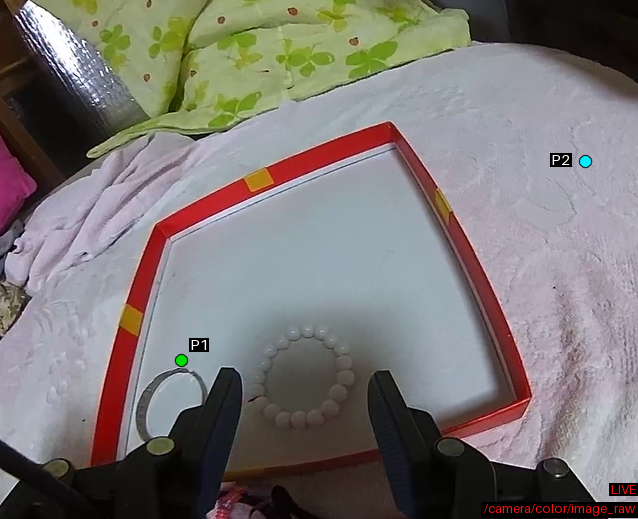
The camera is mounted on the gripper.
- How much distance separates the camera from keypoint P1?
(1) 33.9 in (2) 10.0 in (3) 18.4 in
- (2) 10.0 in
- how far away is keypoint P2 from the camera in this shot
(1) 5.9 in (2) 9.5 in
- (2) 9.5 in
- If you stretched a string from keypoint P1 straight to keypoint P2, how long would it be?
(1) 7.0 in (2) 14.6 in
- (2) 14.6 in
